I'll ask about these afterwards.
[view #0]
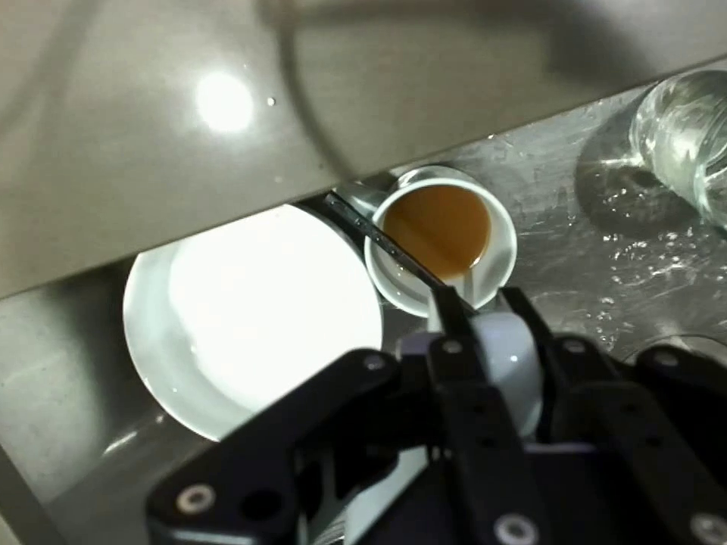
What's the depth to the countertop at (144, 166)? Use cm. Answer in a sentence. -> The camera is 19.8 centimeters from the countertop at (144, 166).
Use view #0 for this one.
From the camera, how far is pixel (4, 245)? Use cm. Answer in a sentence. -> It's 21.3 centimeters away.
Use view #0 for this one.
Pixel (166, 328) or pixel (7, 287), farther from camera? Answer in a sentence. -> My answer is pixel (166, 328).
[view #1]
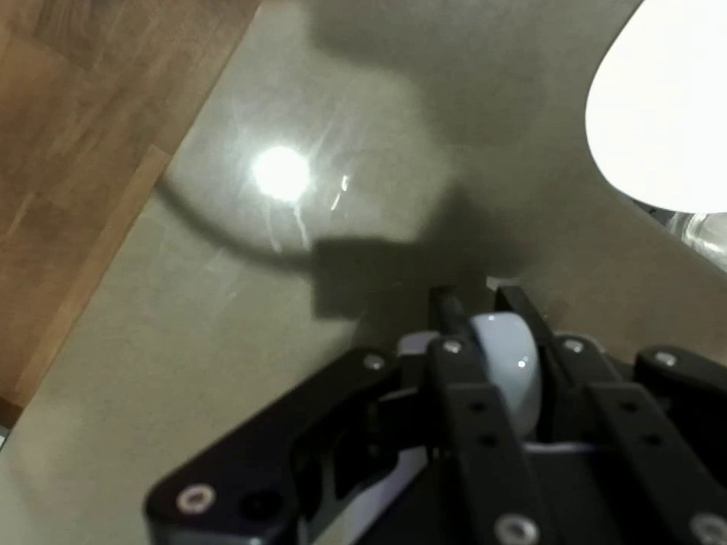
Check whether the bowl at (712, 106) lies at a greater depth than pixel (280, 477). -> Yep.
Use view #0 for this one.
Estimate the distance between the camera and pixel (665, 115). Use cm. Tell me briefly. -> Roughly 31.9 centimeters from the viewpoint.
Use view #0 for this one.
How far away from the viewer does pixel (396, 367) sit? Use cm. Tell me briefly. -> 12.1 centimeters from the camera.
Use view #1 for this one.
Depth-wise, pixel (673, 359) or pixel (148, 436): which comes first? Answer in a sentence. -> That's pixel (673, 359).
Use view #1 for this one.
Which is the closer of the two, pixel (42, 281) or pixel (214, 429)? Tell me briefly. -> Pixel (214, 429), by the look of it.
